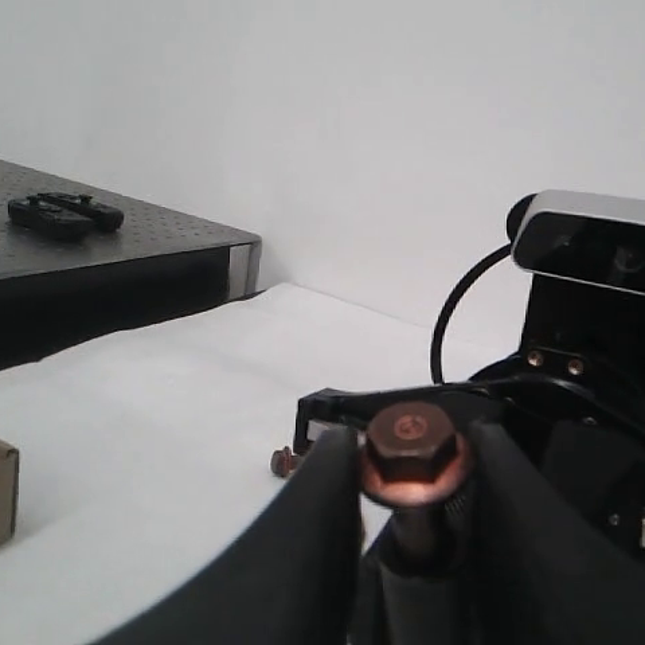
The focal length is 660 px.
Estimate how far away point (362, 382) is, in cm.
61.6
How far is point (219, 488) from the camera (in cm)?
41.5
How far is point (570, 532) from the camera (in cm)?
8.1
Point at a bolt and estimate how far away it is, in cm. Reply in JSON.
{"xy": [411, 446], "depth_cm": 10.9}
